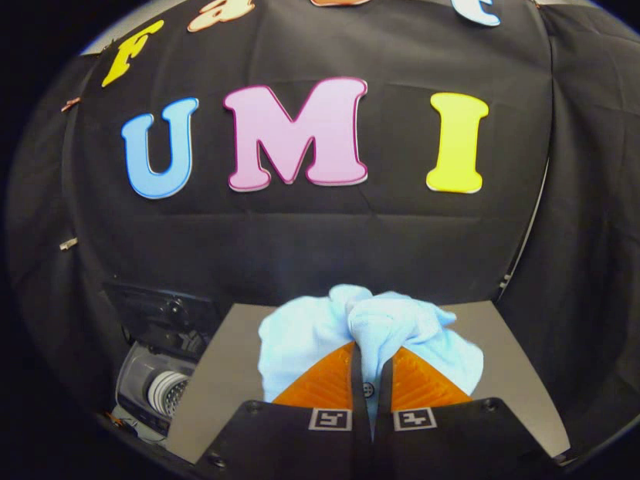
### Is the surface at column 356, row 68 or the grey table @ column 221, row 397 the nearer one?
grey table @ column 221, row 397

### Hey, which is nearer the camera, the surface at column 221, row 353 or the surface at column 521, row 96?
surface at column 221, row 353

### what's the real distance the grey table @ column 221, row 397 to the surface at column 394, row 398
(Unit: centimetres) Digits only.
27.0

### the depth at the surface at column 541, row 133? (Unit: centimetres) Digits only.
43.9

### Which is more close to camera, the surface at column 464, row 155 or the surface at column 394, row 398?
surface at column 394, row 398

### Is it more than 40 centimeters from the camera to the surface at column 447, row 230? Answer yes or no.
yes

### Not the pixel distance, the real one: how far is the surface at column 447, row 230 from the surface at column 541, row 133? (Unit: centimetres) Digits only.
44.6

### Using depth, how far is the surface at column 464, row 155 from the surface at column 221, row 353? (Unit: centimetres) Digits only.
67.6

